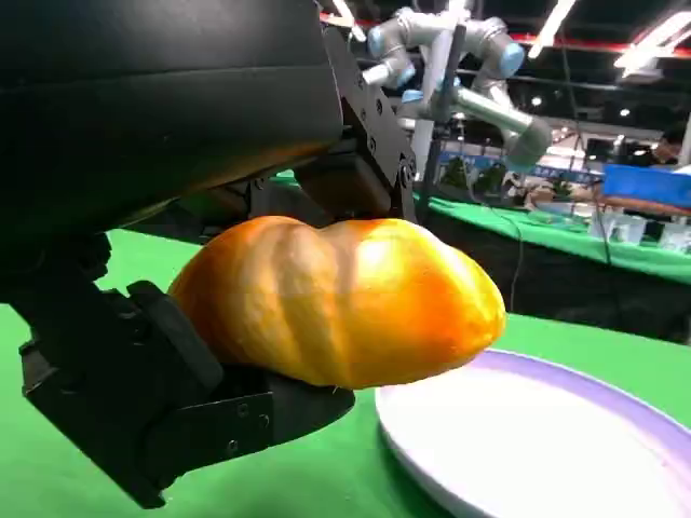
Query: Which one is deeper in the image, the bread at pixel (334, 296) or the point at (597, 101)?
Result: The point at (597, 101).
